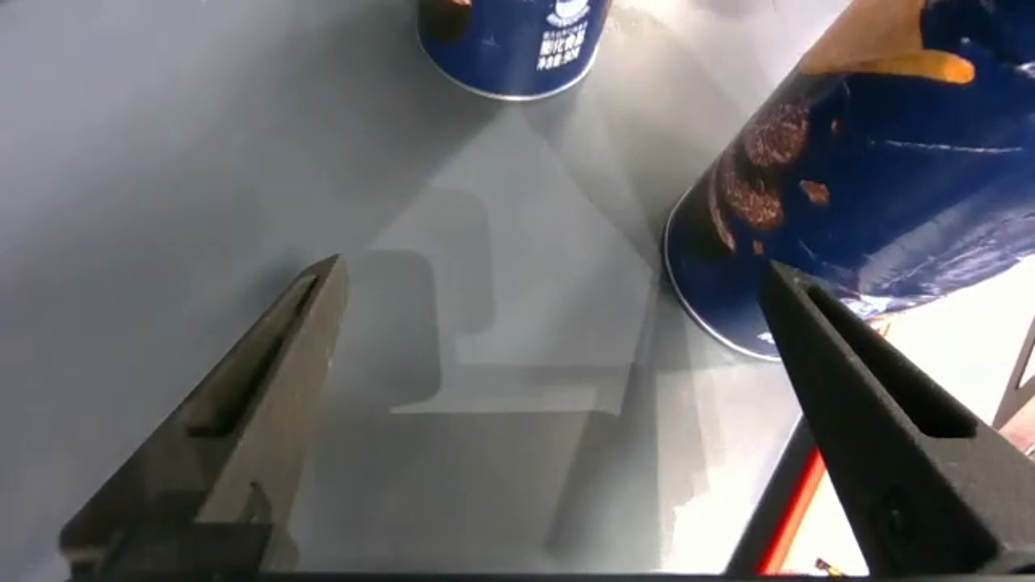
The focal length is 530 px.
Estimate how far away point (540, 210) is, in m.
0.163
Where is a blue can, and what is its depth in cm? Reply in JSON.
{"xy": [511, 47], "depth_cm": 15.8}
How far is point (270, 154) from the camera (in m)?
0.162
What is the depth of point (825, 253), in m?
0.110
